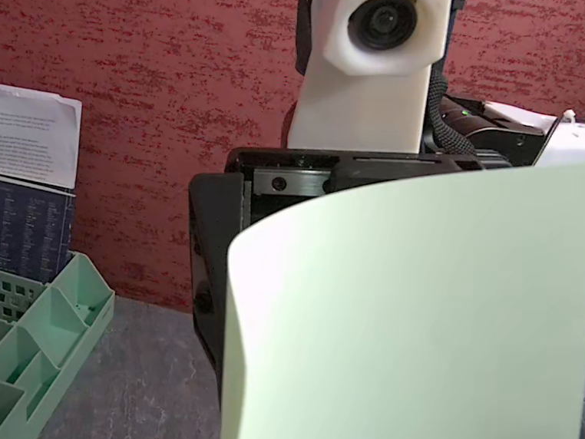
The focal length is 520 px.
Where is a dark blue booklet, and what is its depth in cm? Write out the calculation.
Location: (23, 226)
Edges: (12, 273), (33, 181)
Apparent span = √((33 − 12)² + (273 − 181)²) = 94 px
True span ≈ 12.8 cm
Distance = focal length × true span ÷ apparent span = 520 × 12.8 ÷ 94 = 70.8 cm
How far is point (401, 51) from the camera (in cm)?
15.4
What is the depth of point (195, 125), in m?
0.745
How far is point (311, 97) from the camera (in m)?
0.198
